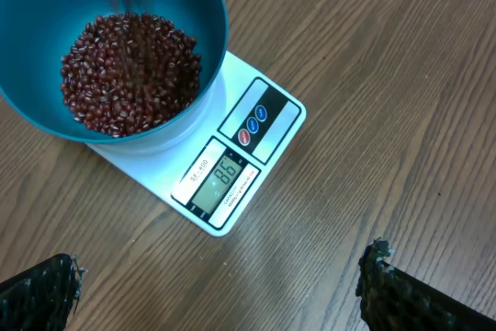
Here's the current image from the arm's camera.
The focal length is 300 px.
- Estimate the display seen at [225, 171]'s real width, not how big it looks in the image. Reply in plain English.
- 20 millimetres, roughly.
